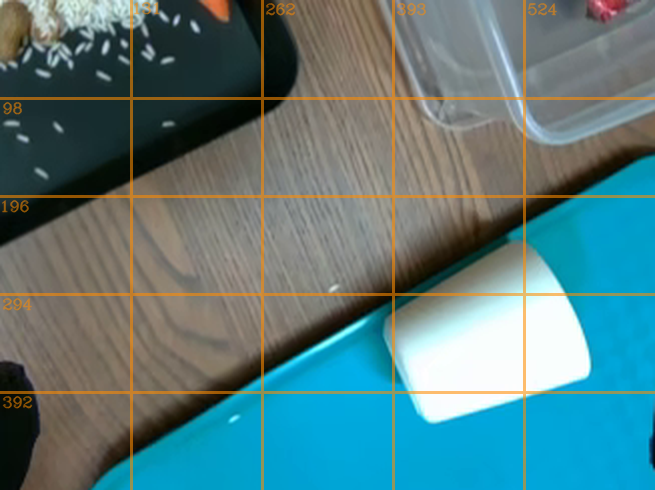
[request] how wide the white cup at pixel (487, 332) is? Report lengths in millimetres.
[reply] 91
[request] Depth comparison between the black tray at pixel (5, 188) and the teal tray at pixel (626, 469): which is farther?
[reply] teal tray
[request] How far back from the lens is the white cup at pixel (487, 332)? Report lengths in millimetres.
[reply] 319
